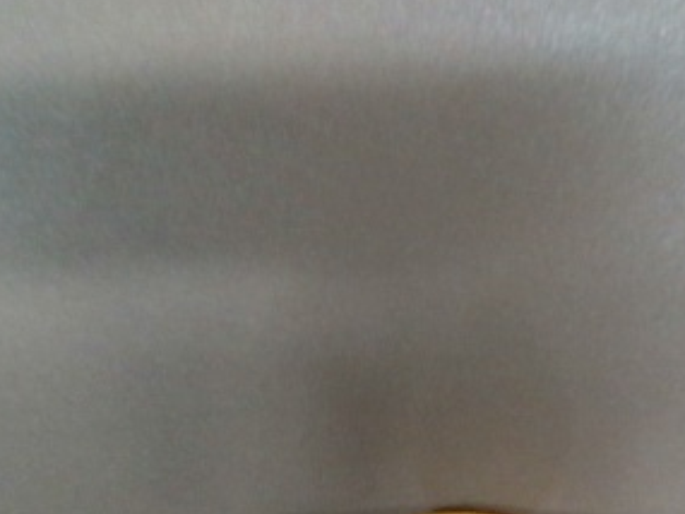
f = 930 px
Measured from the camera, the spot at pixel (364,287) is 15.3 cm away.
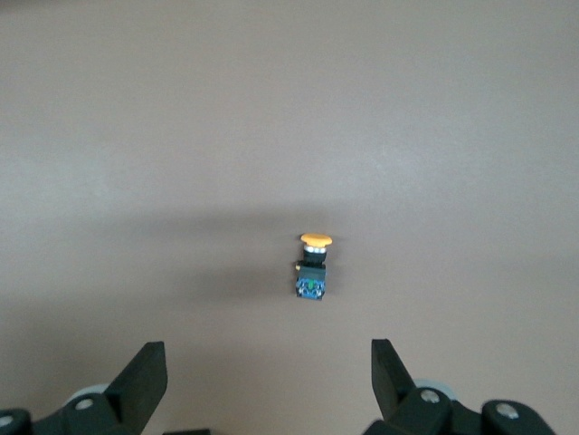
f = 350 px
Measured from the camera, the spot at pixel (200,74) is 44.7 cm away.
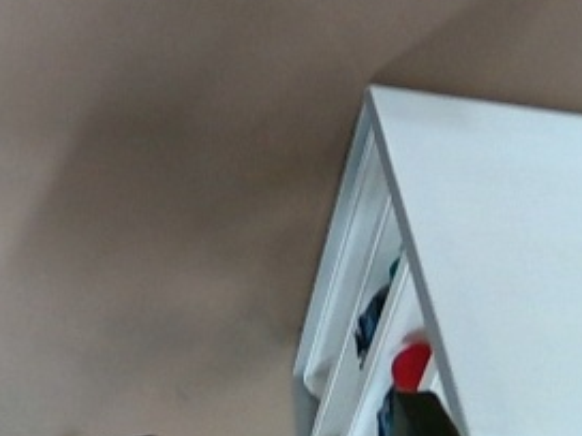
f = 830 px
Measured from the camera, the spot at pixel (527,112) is 55.1 cm away.
